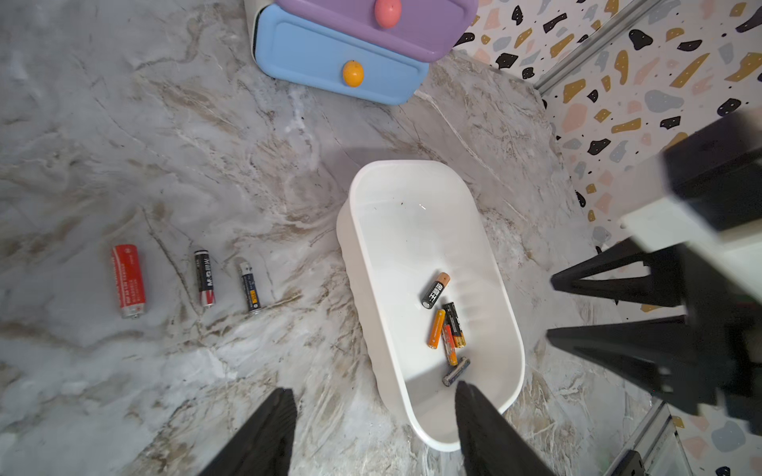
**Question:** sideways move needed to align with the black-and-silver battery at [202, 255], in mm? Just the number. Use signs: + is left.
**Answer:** 137

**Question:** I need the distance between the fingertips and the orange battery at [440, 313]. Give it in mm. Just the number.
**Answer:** 233

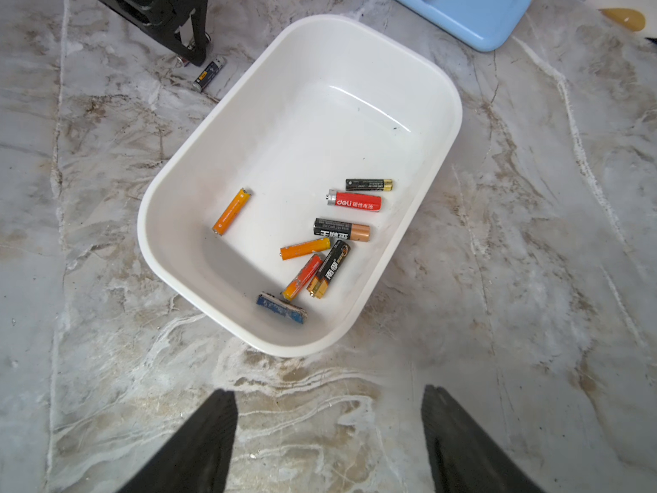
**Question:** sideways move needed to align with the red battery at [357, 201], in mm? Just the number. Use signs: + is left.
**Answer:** -22

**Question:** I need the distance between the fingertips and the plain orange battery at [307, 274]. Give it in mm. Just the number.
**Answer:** 148

